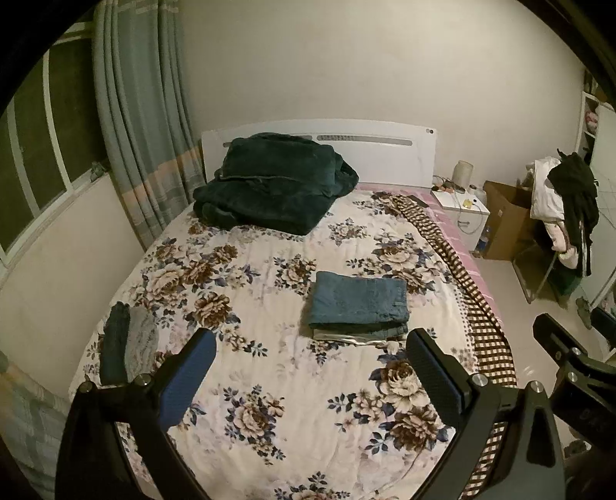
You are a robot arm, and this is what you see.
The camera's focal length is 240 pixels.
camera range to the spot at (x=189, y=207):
1.49 meters
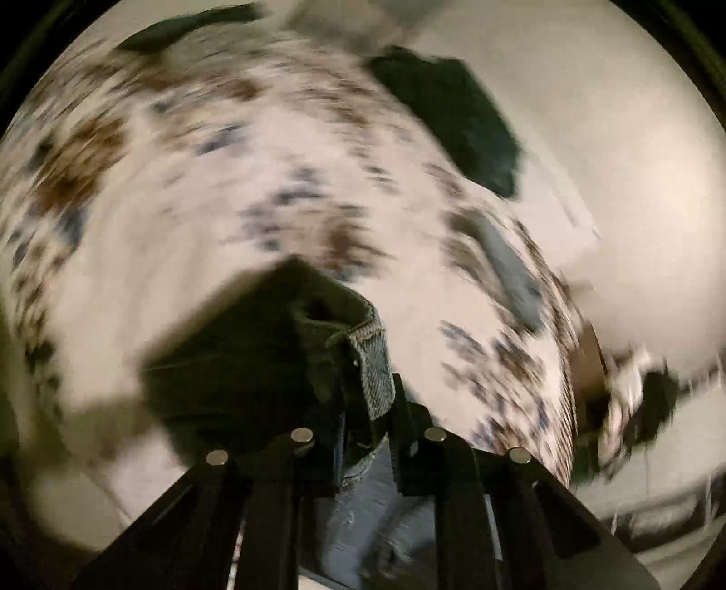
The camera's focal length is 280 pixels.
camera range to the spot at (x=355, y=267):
0.37 meters
